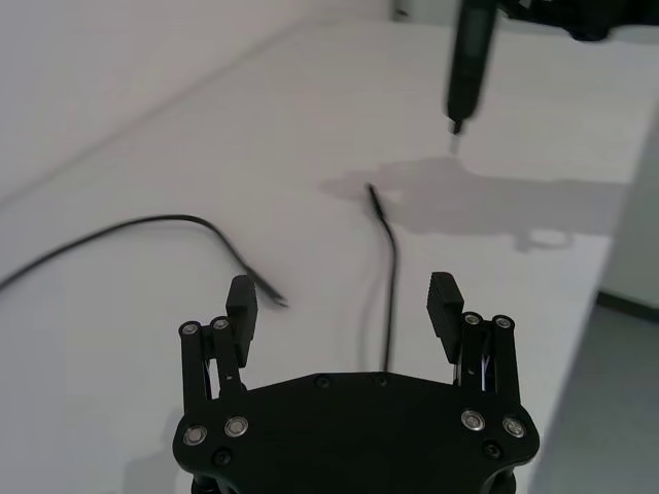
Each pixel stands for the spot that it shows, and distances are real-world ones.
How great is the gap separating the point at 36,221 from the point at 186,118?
202mm

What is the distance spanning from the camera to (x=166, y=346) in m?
0.25

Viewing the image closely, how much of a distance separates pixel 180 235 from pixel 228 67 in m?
0.38

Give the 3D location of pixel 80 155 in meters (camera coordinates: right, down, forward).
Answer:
(-0.282, -0.105, 0.457)

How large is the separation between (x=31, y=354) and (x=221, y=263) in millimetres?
134

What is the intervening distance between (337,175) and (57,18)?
32.1cm

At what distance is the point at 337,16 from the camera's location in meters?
0.73

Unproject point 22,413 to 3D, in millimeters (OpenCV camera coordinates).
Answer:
(-176, 95, 231)

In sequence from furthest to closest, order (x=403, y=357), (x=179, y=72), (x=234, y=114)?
(x=179, y=72), (x=234, y=114), (x=403, y=357)

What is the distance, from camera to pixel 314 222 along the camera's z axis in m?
0.32

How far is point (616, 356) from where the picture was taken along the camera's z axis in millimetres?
1246

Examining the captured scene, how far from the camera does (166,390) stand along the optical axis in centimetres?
23.1

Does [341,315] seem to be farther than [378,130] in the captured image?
No

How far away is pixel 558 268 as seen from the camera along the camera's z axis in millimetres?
270

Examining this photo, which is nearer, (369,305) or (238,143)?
(369,305)

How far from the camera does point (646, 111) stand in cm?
39.4

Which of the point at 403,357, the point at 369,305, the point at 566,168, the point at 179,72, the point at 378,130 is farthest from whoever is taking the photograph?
the point at 179,72

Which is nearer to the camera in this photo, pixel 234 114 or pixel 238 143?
pixel 238 143

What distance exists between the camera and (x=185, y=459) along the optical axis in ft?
0.31

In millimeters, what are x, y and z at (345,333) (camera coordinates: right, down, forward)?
(10, 52, 248)

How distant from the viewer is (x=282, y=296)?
0.27 meters

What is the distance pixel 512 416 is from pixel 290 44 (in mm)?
664

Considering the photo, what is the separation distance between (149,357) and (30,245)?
19.0cm
